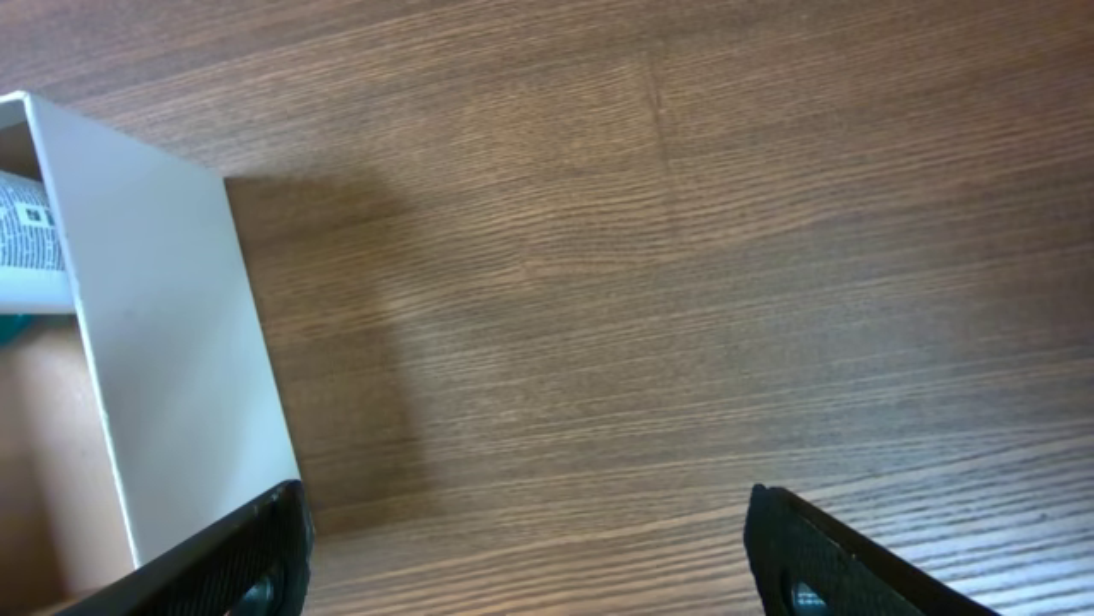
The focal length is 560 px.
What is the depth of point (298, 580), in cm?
8.9
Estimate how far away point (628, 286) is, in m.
0.265
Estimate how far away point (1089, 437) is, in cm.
24.7
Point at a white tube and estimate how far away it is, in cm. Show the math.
Position in the image: (36, 293)
Endpoints: (37, 182), (37, 312)
Size in the image = 312 − 182 = 130 px
Physical size ≈ 4.9 cm
Distance from the camera = focal length × physical size ÷ size in the image = 560 × 4.9 ÷ 130 = 21.1 cm
